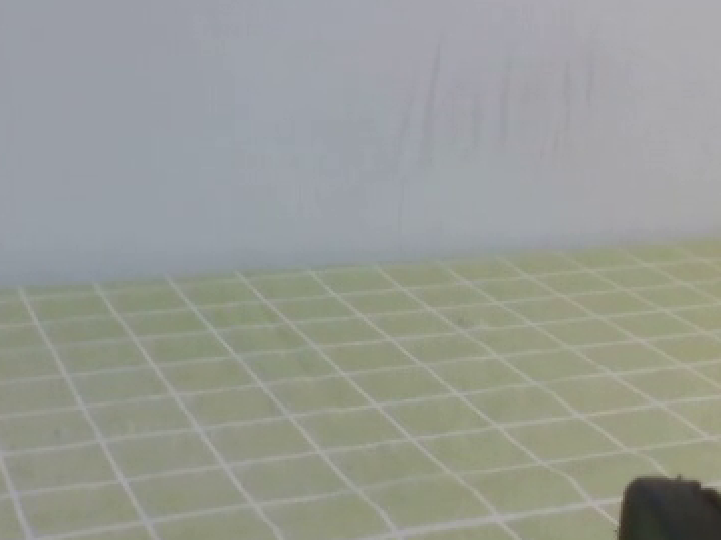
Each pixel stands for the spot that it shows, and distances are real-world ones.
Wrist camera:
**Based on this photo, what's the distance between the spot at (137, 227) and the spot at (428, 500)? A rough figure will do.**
32 cm.

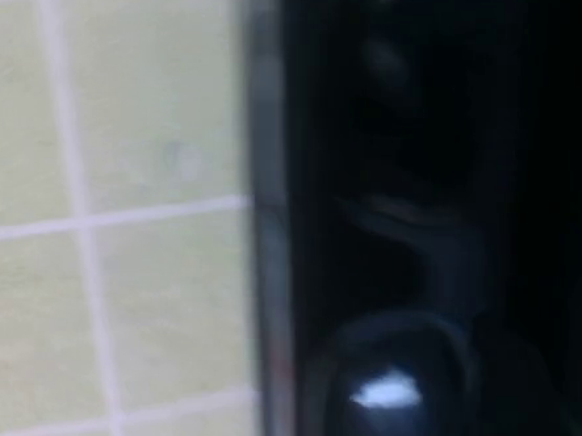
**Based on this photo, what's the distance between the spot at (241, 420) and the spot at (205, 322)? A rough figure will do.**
3 cm.

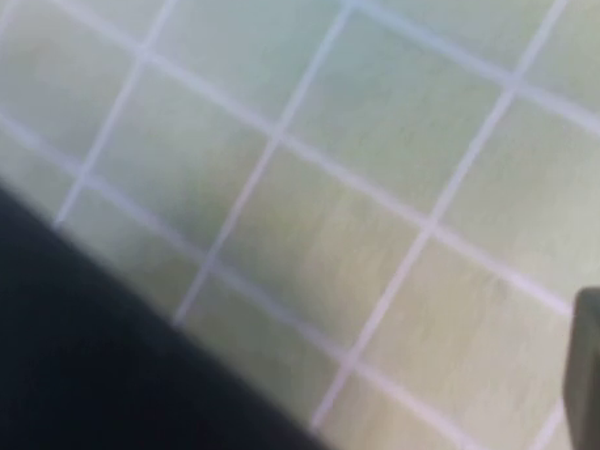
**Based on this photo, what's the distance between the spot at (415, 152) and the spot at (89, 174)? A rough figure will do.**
11 cm.

